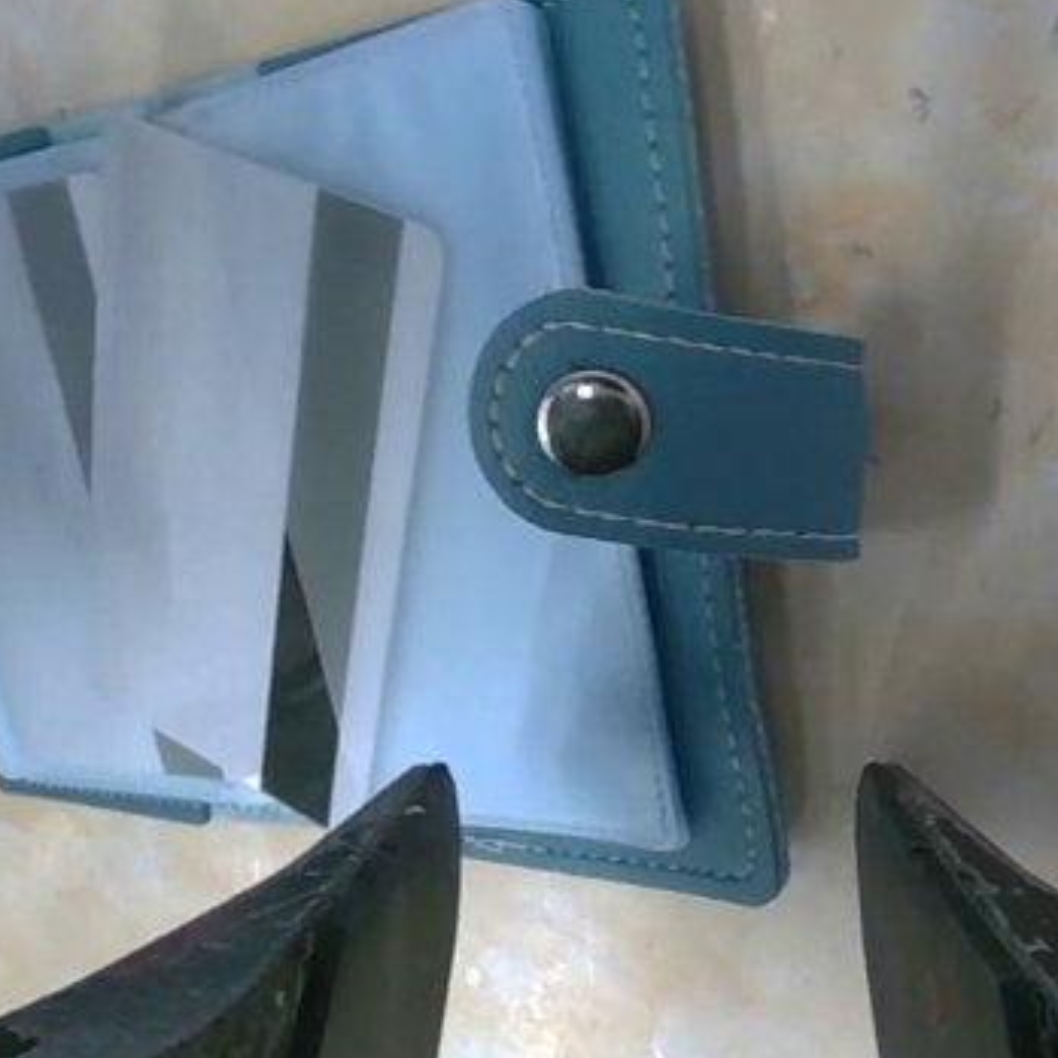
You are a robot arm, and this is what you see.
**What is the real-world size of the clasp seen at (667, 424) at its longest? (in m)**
~0.037 m.

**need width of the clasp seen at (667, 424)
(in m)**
~0.021 m.

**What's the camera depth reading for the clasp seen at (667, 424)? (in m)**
~0.117 m.

